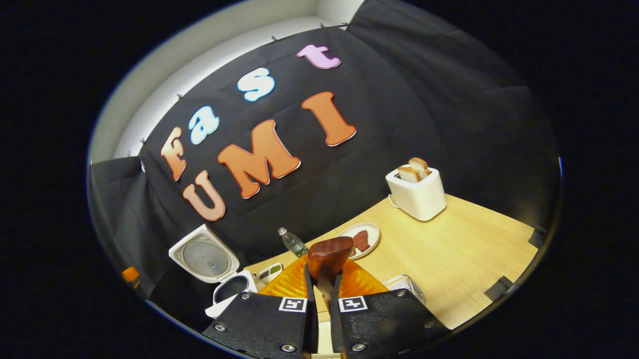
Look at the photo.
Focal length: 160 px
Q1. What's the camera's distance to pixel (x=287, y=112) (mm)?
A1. 667

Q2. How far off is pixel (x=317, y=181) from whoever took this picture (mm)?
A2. 743

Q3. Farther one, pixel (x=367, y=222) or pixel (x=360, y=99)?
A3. pixel (x=360, y=99)

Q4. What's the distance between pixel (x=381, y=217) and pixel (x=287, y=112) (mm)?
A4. 672

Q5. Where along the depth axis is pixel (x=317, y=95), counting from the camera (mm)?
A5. 659

